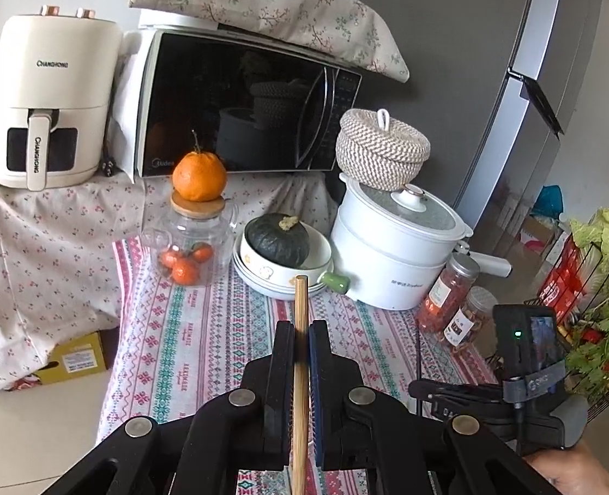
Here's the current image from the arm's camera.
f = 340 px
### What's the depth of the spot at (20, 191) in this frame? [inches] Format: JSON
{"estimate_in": 16.3}

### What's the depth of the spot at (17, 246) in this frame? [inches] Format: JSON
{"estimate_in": 17.0}

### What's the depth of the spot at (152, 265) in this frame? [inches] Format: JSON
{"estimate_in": 20.1}

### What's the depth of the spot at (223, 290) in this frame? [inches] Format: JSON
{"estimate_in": 20.7}

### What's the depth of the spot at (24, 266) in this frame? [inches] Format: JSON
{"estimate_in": 17.9}

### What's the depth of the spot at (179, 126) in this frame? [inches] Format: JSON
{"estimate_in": 19.7}

